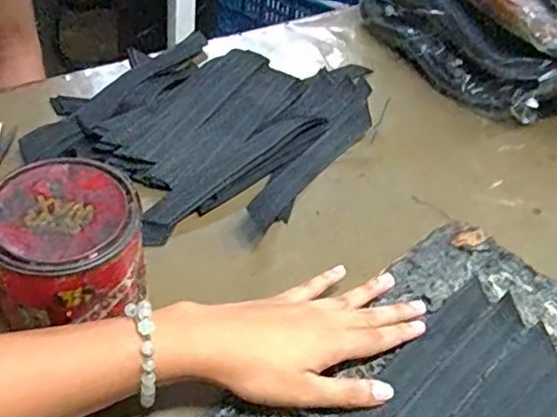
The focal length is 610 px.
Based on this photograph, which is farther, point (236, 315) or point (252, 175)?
point (252, 175)

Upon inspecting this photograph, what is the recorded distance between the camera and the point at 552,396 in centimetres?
41.9

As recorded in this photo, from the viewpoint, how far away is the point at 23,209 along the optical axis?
1.275 feet

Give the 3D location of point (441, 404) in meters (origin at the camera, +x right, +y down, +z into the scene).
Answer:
(0.105, 0.127, 0.405)

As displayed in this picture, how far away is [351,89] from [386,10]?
170mm

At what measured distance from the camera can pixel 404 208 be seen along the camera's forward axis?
1.817 feet

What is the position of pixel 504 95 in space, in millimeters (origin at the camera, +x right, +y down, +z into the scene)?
(232, -116, 648)

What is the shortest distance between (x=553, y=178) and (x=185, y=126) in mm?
358

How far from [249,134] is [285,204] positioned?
84 millimetres

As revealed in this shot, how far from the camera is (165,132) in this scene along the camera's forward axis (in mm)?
554

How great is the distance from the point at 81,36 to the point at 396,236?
5.312ft

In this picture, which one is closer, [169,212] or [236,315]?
[236,315]

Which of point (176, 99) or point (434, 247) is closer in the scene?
point (434, 247)

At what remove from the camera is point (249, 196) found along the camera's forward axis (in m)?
0.535

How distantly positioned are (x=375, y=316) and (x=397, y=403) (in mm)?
60

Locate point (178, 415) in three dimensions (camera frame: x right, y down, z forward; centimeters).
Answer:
(-6.3, 13.2, 38.6)

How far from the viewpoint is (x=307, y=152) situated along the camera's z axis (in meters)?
0.583

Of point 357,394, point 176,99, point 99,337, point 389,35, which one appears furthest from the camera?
point 389,35

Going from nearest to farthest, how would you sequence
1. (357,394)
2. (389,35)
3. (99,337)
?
(99,337), (357,394), (389,35)

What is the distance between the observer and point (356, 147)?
603mm

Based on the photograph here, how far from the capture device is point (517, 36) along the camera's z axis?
60.6 cm

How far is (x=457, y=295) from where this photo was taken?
476mm

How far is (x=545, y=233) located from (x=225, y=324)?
0.324 metres
